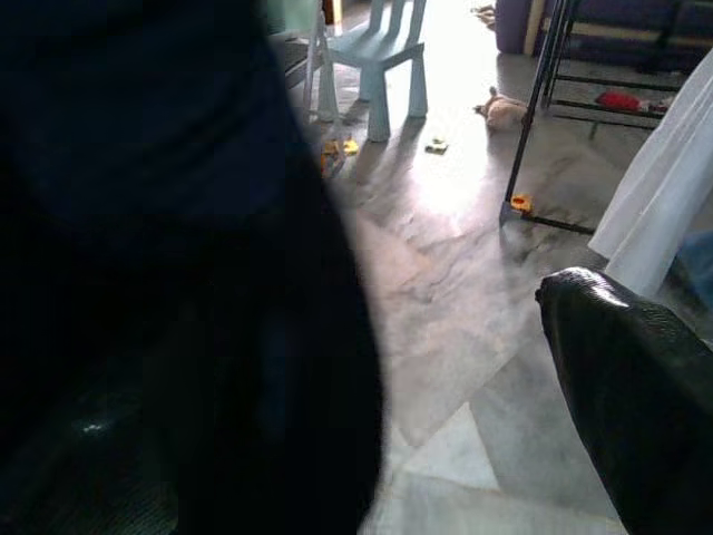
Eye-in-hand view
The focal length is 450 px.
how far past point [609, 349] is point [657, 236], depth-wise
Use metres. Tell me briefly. My estimate is 0.574 m.
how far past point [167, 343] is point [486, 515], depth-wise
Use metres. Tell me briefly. My estimate is 0.650 m.
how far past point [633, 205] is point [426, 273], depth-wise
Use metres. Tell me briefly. My estimate is 0.442 m.
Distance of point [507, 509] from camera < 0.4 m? no
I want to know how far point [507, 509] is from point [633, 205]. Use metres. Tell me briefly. 0.510 m or so.
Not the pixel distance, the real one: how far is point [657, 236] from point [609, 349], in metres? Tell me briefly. approx 0.696 m
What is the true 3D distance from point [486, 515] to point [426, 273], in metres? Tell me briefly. Approximately 0.536 m.
